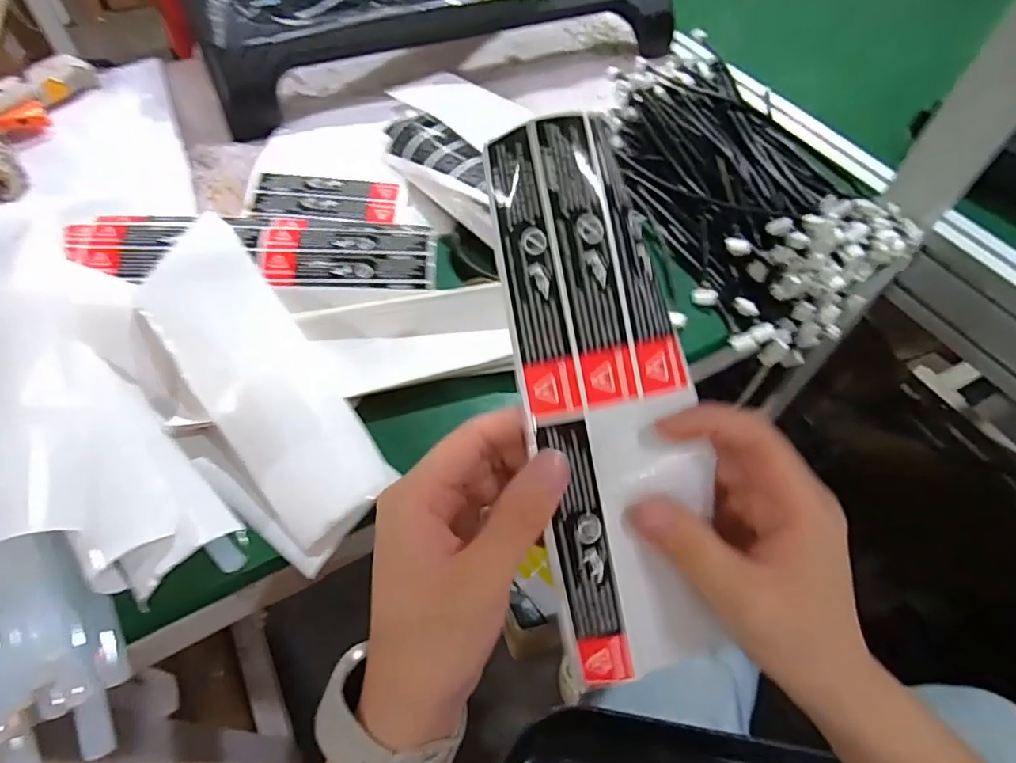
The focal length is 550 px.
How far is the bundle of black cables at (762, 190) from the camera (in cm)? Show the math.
Opposite edges: (615, 91), (862, 303)
True size ≈ 27.9 cm
Size in the image = √((862 − 615)² + (303 − 91)²) = 326 px
Distance = focal length × true size / size in the image = 550 × 27.9 / 326 = 47.1 cm
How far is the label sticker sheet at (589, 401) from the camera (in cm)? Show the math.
Opposite edges: (561, 115), (659, 668)
True size ≈ 23.8 cm
Size in the image = √((659 − 561)² + (668 − 115)²) = 562 px
Distance = focal length × true size / size in the image = 550 × 23.8 / 562 = 23.3 cm
